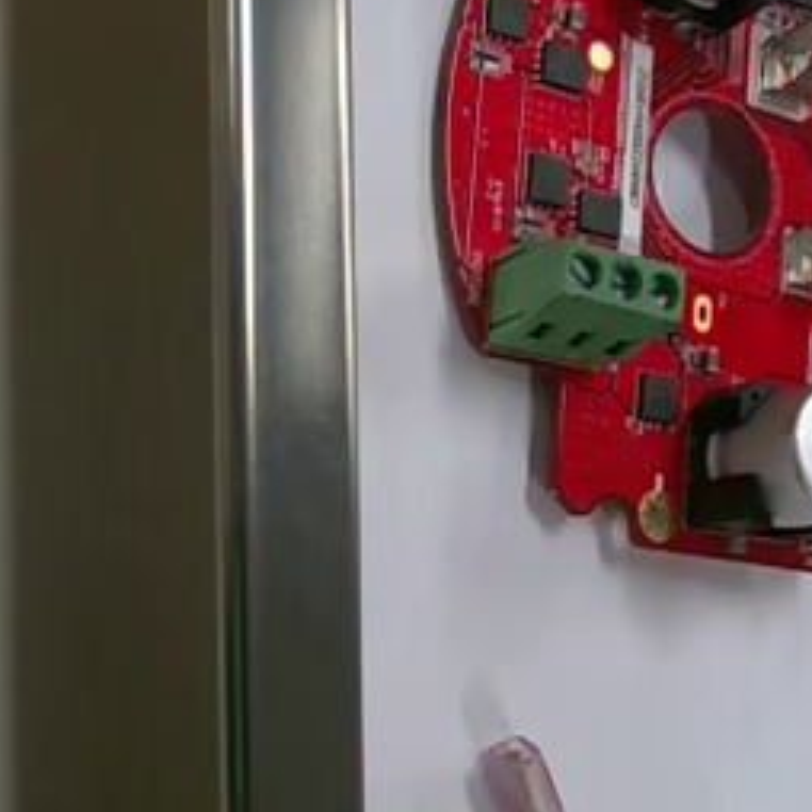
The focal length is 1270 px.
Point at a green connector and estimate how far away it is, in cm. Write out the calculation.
Position in the image: (545, 302)
Edges: (490, 303), (682, 303)
Span in pixels = 682 - 490 = 192 px
Actual span ≈ 2.2 cm
Distance from the camera = focal length × actual span / span in pixels = 1270 × 2.2 / 192 = 14.6 cm
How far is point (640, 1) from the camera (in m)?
0.157
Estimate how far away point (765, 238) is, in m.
0.163
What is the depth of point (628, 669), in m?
0.164
